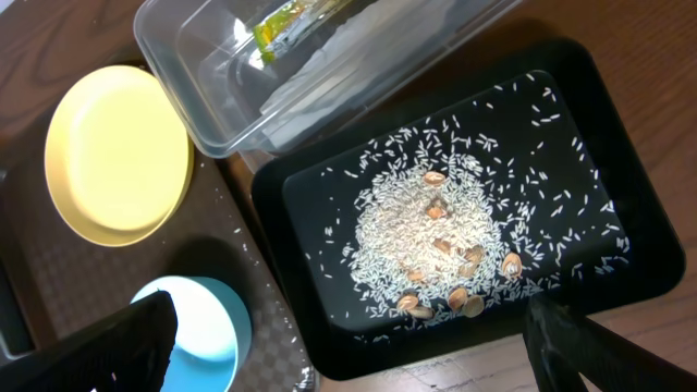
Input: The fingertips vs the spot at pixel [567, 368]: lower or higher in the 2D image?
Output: Higher
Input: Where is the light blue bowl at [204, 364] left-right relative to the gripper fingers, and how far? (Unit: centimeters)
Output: Left by 14.3cm
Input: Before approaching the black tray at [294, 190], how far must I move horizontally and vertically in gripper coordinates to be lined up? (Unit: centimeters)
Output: Left by 4.9cm, then down by 6.1cm
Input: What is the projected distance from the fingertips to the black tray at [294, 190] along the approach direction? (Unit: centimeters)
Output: 22.8cm
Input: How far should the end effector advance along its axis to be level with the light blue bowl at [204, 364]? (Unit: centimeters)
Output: 17.7cm
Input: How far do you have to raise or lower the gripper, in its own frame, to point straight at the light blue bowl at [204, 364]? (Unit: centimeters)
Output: Down by 23.0cm
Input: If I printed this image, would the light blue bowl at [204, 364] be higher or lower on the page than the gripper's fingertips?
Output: Lower
